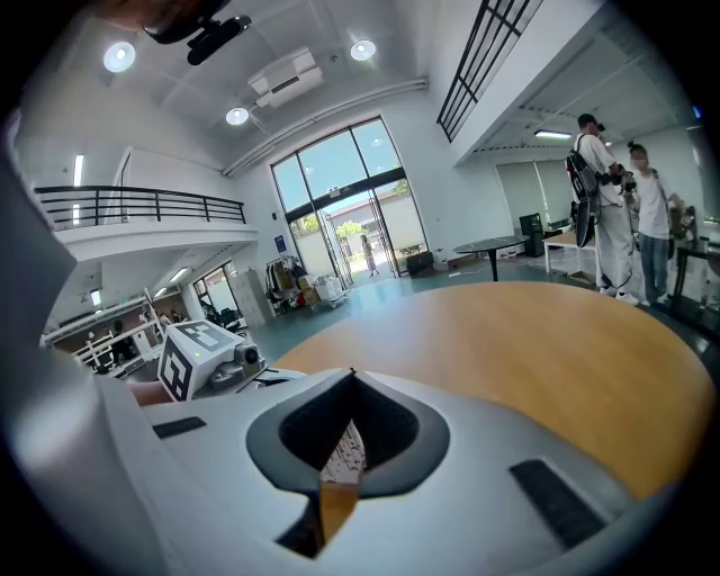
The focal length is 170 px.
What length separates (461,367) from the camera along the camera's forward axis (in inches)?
9.49

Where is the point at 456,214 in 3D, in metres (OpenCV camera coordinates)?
(2.244, -1.674, 3.322)

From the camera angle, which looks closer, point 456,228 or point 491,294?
point 491,294

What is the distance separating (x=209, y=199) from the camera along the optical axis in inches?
117.46

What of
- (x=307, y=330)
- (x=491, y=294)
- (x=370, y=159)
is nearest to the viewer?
(x=491, y=294)

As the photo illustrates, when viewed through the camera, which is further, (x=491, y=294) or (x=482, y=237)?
(x=482, y=237)

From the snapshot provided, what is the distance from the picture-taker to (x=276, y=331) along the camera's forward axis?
3.304 metres

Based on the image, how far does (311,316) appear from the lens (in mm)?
3422

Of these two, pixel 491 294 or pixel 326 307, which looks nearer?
pixel 491 294

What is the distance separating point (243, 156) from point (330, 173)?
7.832 ft

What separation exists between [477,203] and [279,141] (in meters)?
4.981

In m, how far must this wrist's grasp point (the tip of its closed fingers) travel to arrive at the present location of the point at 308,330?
2.875

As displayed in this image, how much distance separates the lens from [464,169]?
298.5 cm

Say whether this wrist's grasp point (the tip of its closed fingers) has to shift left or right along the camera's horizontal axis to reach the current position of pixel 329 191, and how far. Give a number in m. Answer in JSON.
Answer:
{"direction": "left", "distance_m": 0.677}

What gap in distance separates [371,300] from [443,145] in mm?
3866

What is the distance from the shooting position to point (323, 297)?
3498 millimetres

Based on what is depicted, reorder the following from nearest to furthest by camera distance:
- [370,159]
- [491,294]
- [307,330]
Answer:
[491,294], [307,330], [370,159]

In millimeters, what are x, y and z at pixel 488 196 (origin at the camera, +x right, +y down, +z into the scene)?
(3047, -2128, 3038)

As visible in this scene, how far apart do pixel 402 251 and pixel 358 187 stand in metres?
1.886

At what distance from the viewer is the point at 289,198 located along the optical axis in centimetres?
404.6

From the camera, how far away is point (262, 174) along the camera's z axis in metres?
3.755

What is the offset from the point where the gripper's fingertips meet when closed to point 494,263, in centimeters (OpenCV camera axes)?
(135.3, -29.4, 127.4)

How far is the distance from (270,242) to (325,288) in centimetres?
222.3

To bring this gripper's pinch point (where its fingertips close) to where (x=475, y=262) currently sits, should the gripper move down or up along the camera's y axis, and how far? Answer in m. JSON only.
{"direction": "up", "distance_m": 0.606}

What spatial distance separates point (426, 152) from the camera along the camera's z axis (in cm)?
305.2

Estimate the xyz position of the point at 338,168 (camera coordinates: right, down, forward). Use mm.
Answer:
(-458, -2982, 3670)

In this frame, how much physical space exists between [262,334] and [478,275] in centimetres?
441.1
